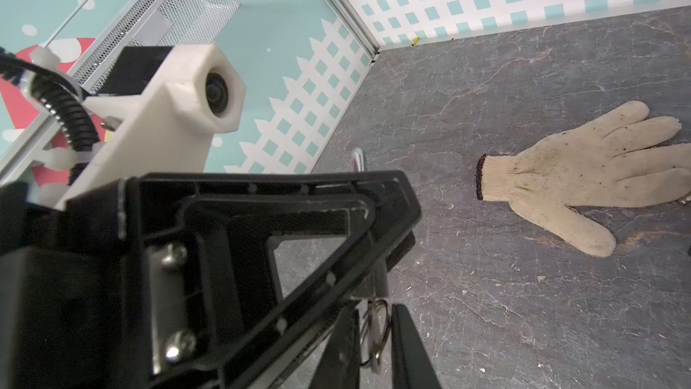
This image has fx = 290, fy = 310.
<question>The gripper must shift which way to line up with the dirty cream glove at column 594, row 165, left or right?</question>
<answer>Right.</answer>
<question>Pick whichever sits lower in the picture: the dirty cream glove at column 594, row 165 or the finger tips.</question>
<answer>The finger tips.</answer>
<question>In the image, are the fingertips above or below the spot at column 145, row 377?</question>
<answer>Above.</answer>
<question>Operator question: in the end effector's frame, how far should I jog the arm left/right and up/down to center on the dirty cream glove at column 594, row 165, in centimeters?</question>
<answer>Right by 25.8 centimeters and down by 6.6 centimeters.</answer>
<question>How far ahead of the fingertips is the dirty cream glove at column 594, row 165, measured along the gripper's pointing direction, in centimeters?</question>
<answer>Roughly 23.2 centimeters.</answer>
